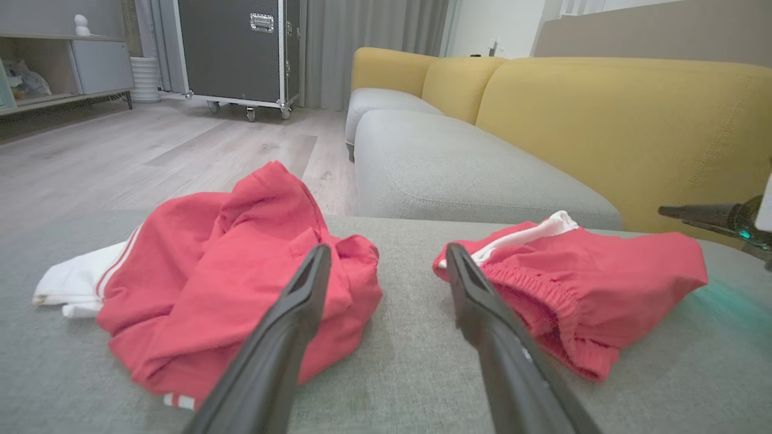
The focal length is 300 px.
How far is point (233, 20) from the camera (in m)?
1.923
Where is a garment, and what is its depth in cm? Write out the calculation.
Location: (194, 282)
Opposite edges: (112, 337), (369, 241)
Span in pixels = √((369 - 112)² + (337 - 241)²) = 274 px
Real span ≈ 15.0 cm
Distance = focal length · real span / span in pixels = 300 · 15.0 / 274 = 16.4 cm
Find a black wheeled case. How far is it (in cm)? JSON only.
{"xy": [239, 34], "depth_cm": 196.7}
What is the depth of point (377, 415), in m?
0.156
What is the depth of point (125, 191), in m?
1.080
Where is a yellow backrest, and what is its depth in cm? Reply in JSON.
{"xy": [649, 125], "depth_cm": 65.8}
